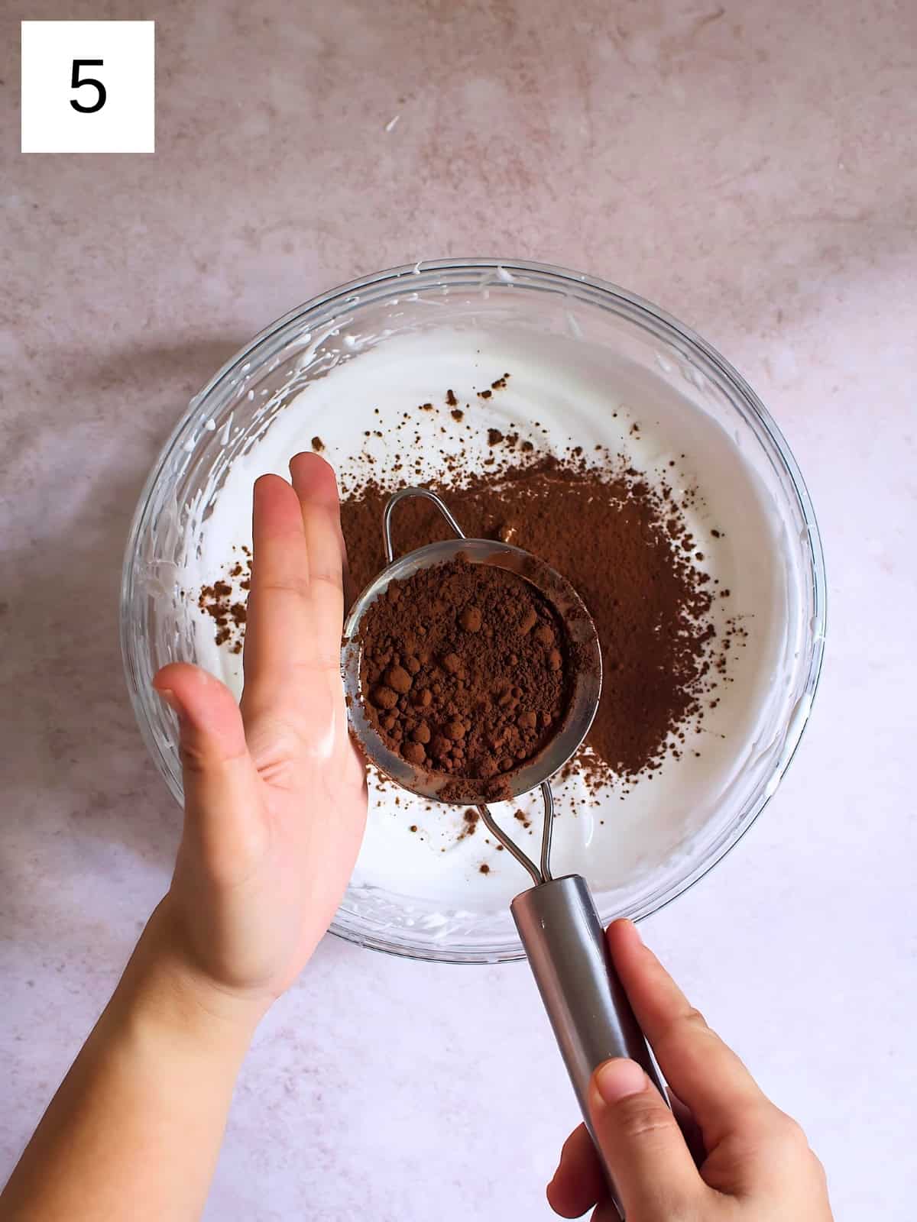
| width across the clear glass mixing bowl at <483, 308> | 23.9 cm. |
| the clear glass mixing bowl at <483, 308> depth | 41.7 cm. |
